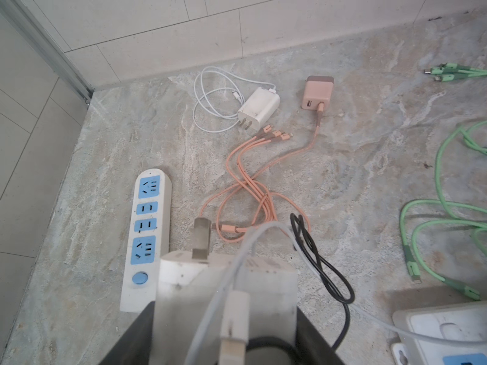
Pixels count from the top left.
**Question:** Suppose the blue power strip were carried across to the other side of the gripper. Would the gripper then be to the left of it, as the camera sees it?
**Answer:** yes

**Question:** Would the white charger near column 184, row 274 need a longer hook than the thin lead to pull it in to the camera?
**Answer:** no

**Question:** Gripper's trailing side when heading for the thin lead, camera view: right or left?
**Answer:** left

**Question:** If the camera panned right, would the thin lead's distance from the centre of the view grow?
**Answer:** no

**Question:** Drawing a vertical line through the blue power strip, how many of the salmon-pink charger near column 318, row 93 and the blue power strip lie strictly to its left in the picture: one or none?
**Answer:** none

**Question:** With view-space z negative in front of the camera, would the white charger near column 184, row 274 or the thin lead have a z of greater magnitude? Answer the white charger near column 184, row 274 or the thin lead.
**Answer:** the thin lead

